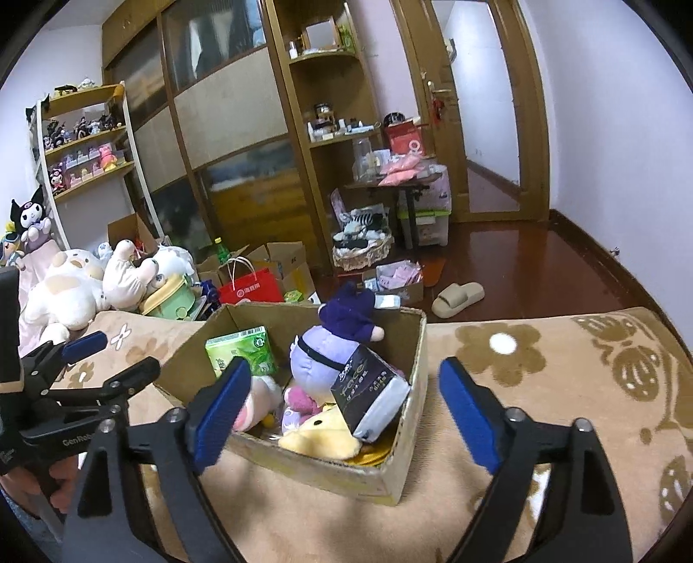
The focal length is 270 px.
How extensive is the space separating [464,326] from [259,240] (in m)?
1.363

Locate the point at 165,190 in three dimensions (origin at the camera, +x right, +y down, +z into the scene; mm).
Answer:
(-1177, -635, 1380)

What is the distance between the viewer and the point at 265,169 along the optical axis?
126.3cm

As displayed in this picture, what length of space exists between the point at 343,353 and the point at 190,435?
152 mm

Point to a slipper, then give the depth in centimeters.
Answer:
[459, 297], 96.0 centimeters

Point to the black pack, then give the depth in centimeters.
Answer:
[368, 390], 15.5 centimeters

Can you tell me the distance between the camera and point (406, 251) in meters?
1.450

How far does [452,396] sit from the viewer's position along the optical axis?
97 millimetres

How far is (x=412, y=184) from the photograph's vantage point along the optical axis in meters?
1.012

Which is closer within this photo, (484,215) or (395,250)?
(395,250)

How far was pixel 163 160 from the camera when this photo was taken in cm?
122.1

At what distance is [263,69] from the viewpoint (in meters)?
0.876

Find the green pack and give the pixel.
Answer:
(243,351)

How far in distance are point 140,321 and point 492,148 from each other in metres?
2.009

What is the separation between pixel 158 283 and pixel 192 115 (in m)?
0.951

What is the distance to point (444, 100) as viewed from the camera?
1.271m

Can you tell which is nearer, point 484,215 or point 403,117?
point 403,117

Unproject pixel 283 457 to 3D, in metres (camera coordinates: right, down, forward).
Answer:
(-0.041, 0.113, 0.149)

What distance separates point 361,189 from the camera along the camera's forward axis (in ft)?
4.513

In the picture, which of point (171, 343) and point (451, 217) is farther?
point (451, 217)
